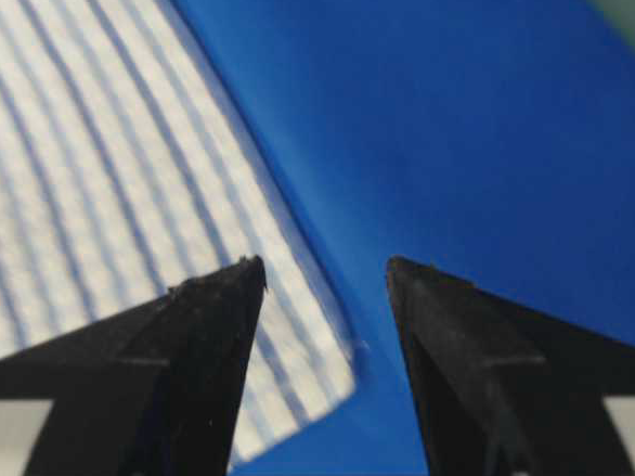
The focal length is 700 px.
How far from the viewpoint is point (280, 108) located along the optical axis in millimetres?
261

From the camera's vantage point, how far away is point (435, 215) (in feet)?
0.829

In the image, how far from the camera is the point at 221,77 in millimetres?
268

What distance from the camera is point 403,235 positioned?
25.3 centimetres

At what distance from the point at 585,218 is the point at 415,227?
6.0 centimetres

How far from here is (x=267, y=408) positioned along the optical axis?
0.245 m

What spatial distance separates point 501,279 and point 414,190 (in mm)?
44

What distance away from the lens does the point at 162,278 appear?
252 millimetres

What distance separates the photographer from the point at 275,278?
9.83 inches

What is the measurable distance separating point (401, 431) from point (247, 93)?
13.5 cm

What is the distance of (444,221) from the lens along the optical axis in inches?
9.93

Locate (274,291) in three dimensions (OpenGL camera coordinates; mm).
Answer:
(-15, -19, -249)

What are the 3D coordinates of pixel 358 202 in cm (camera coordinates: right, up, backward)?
(1.5, 1.3, -25.6)

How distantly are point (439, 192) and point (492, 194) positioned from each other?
0.062 ft

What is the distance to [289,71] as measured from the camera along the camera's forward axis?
262 mm

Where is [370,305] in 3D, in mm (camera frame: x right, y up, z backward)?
(19, -24, -254)

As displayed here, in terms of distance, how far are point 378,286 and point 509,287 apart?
47mm
